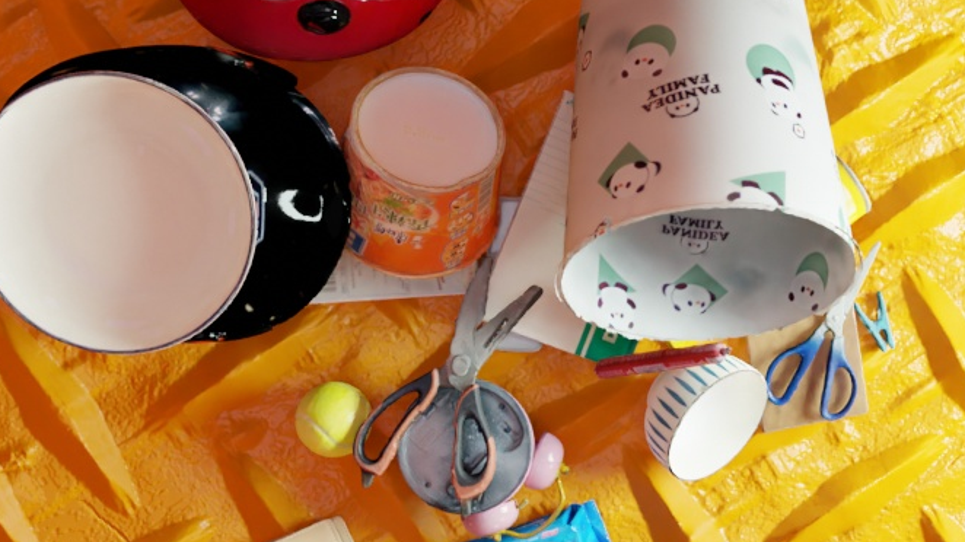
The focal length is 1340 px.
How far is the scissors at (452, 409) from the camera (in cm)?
112.9
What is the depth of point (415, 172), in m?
1.024
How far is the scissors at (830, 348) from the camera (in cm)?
118.6
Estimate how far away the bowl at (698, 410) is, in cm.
116.9
